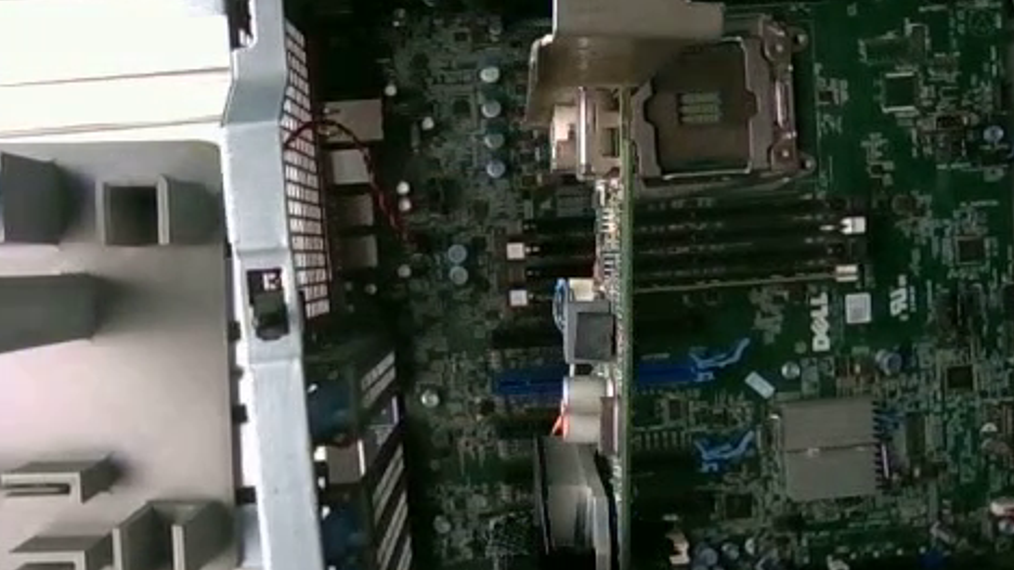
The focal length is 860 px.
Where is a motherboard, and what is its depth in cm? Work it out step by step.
Position in the image: (811, 371)
Edge pixels: (394, 268), (1011, 236)
Apparent size = √((1011 - 394)² + (268 - 236)²) = 618 px
Real size ≈ 27.9 cm
Depth = focal length × real size / apparent size = 860 × 27.9 / 618 = 38.8 cm
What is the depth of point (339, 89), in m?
0.374
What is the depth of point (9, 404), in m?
0.396
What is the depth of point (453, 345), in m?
0.385
